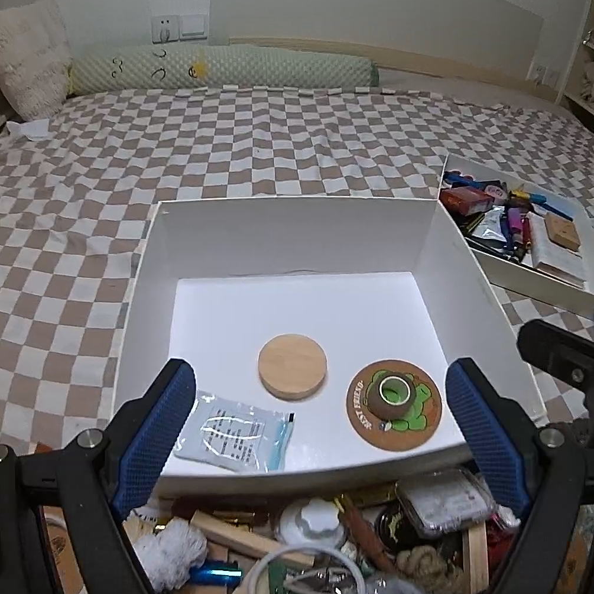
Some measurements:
If a spotlight sweeping sideways lit the round wooden lid first and then the tape roll, which way was it moving, right or left?
right

If the round wooden lid were moved slightly leftward in the frame, would it get farther from the tape roll in the image?
yes

